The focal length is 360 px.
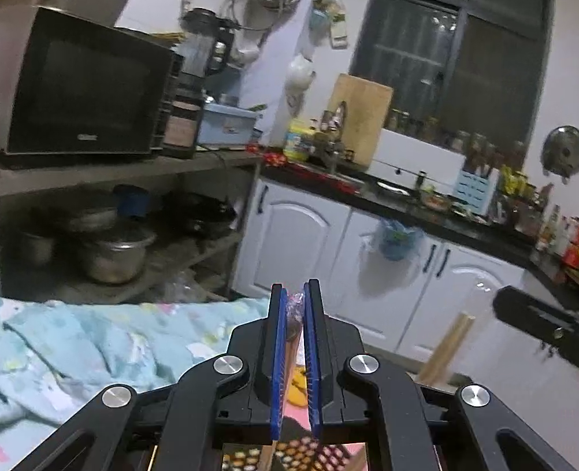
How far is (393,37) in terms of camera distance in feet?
6.218

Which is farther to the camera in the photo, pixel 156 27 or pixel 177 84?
pixel 156 27

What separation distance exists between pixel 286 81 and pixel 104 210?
1.186 m

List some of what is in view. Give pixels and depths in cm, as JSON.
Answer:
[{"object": "crumpled blue cloth", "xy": [18, 353], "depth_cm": 35.6}]

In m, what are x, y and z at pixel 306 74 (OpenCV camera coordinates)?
(0.089, -0.825, 1.707)

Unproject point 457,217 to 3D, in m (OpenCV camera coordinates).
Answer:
(0.823, -0.079, 1.613)

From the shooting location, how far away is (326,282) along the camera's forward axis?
1561 millimetres

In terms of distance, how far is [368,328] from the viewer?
1.556 metres

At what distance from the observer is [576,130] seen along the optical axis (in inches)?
56.91

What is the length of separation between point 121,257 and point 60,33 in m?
0.578

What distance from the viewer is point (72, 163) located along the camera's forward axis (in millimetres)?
606

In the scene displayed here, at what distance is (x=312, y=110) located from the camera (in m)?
1.953

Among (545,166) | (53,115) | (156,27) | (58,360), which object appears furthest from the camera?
(545,166)

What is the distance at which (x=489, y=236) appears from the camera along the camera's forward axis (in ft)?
4.742

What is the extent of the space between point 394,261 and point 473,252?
0.341m

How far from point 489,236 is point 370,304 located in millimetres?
632

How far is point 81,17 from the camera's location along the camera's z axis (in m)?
0.465
